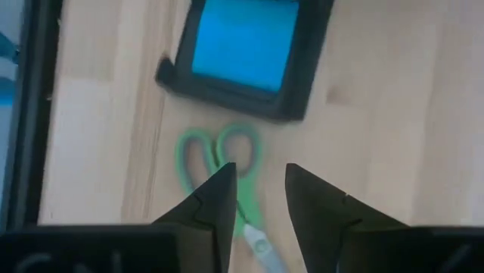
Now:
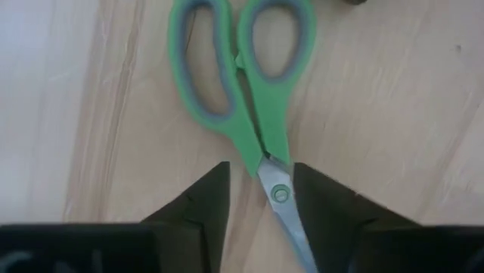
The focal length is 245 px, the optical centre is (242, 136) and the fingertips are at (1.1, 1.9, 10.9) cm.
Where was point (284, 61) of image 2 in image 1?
[247, 160]
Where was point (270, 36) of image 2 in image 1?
[236, 147]
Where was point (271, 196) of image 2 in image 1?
[255, 249]
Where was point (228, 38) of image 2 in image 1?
[211, 154]
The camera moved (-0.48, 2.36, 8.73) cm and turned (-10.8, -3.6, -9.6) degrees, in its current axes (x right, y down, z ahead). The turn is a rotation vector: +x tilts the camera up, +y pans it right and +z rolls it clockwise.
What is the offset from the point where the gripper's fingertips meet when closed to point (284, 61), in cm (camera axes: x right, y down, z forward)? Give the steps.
In image 1: (247, 160)
Lens distortion: small
With the camera's turn undone = (247, 160) rotated by (10.8, 3.6, 9.6) degrees = (262, 116)
Disparity in y = 116 - 61 = 55 px
Pixels from centre = 116 - 136 = -20 px
Depth = (focal length * move down - pixels from centre * move ahead) / disparity = (245 * 2.36 - (-20) * 8.73) / 55 = (578.2 - (-174.6)) / 55 = 752.8 / 55 = 13.7 cm
Right of the camera = (x - centre x) * depth / focal length = (284 - 242) * 13.7 / 245 = 2.3 cm
Down from the camera = (y - centre y) * depth / focal length = (61 - 136) * 13.7 / 245 = -4.2 cm
Offset = (right, down, depth) - fingertips = (2.3, -4.2, 13.7) - (1.1, 1.9, 10.9) = (1.2, -6.1, 2.8) cm
Is that point where the fingertips would close? no
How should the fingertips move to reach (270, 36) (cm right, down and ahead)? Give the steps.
In image 1: (236, 147)
Lens distortion: small
With the camera's turn undone = (236, 147) rotated by (10.8, 3.6, 9.6) degrees = (254, 101)
Disparity in y = 101 - 36 = 65 px
Pixels from centre = 101 - 136 = -35 px
Depth = (focal length * move down - pixels from centre * move ahead) / disparity = (245 * 2.36 - (-35) * 8.73) / 65 = (578.2 - (-305.55)) / 65 = 883.75 / 65 = 13.6 cm
Right of the camera = (x - centre x) * depth / focal length = (270 - 242) * 13.6 / 245 = 1.6 cm
Down from the camera = (y - centre y) * depth / focal length = (36 - 136) * 13.6 / 245 = -5.6 cm
Offset = (right, down, depth) - fingertips = (1.6, -5.6, 13.6) - (1.1, 1.9, 10.9) = (0.5, -7.5, 2.7) cm
Is that point where the fingertips would close? no
